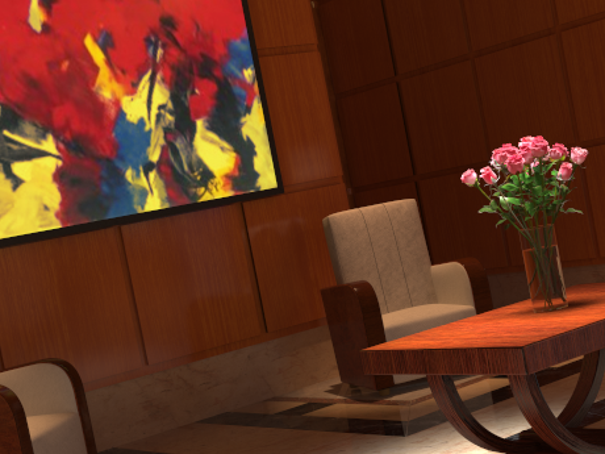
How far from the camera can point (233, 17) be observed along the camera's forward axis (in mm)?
6596

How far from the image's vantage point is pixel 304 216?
684cm

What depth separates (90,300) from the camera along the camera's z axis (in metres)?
5.94

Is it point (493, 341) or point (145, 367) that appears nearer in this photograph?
point (493, 341)

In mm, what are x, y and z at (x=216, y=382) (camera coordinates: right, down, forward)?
(-477, 859, 6398)

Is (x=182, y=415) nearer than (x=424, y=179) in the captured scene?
Yes

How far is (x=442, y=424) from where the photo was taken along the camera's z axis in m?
5.05

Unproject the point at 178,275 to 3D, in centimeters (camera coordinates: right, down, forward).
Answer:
(-67, 26, 627)

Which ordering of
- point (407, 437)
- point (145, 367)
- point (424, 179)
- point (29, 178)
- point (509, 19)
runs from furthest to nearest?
point (424, 179), point (509, 19), point (145, 367), point (29, 178), point (407, 437)

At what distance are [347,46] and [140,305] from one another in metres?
4.27

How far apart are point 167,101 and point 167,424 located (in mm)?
1731

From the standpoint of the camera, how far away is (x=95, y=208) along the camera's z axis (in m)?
5.94

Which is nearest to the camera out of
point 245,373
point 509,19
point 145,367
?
point 145,367

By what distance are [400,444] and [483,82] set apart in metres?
4.40

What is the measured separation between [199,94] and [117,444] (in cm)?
194

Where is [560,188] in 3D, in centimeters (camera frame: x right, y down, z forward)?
(87, -13, 400)

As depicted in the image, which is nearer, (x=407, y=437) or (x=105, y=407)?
(x=407, y=437)

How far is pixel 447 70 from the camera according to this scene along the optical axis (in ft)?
29.2

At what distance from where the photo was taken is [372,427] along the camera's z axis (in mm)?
5268

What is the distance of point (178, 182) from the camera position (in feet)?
20.5

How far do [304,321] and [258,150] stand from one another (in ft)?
3.37

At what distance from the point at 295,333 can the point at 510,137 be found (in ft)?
8.76

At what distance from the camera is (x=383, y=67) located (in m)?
9.44
